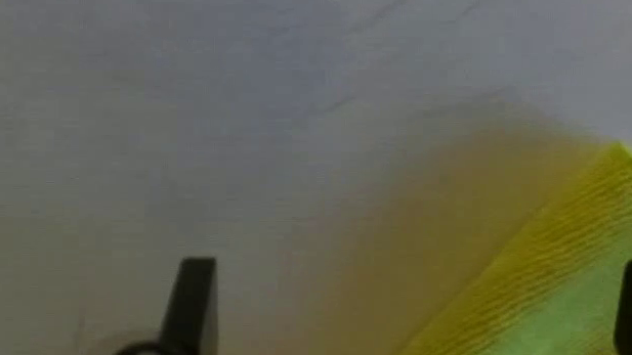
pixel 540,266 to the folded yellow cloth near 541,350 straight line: 22mm
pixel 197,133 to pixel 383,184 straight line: 54mm
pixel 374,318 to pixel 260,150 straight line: 59mm
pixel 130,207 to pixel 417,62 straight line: 90mm
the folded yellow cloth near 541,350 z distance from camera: 202mm
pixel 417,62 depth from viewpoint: 209mm
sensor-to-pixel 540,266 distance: 202mm
